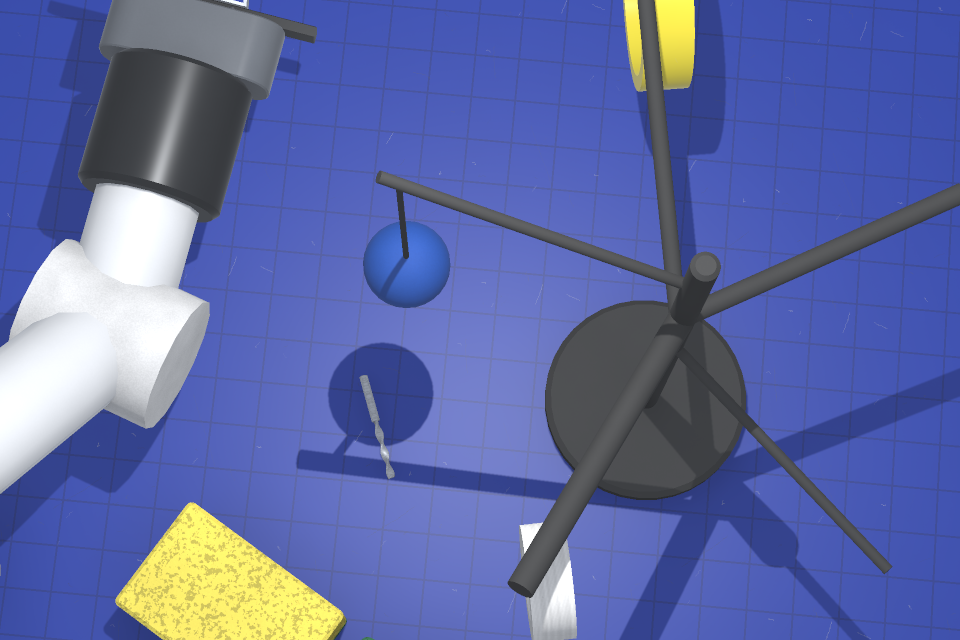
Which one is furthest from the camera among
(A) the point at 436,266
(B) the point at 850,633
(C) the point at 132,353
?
(B) the point at 850,633

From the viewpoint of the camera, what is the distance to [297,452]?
1184 mm

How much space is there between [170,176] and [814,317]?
0.36 m

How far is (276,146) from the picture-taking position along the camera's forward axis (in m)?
1.22

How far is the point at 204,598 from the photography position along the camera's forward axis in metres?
1.13

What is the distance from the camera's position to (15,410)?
101.5cm

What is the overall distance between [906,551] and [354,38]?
41.2cm

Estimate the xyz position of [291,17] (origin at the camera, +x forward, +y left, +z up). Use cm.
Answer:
(123.6, 10.5, 16.9)

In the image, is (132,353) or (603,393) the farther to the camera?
(603,393)

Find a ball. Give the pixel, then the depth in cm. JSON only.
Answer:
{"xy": [410, 272], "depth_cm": 98.9}

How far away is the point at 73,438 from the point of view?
1.19m

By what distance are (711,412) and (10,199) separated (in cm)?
39.9

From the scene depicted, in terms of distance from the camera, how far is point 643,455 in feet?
3.84

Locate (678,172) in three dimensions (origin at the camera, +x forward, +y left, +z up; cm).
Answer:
(121.9, -10.9, 8.1)

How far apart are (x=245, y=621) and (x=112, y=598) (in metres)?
0.09

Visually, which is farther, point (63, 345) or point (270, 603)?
point (270, 603)

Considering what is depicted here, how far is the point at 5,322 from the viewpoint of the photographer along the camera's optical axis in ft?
3.93

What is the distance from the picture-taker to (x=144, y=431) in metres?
1.19
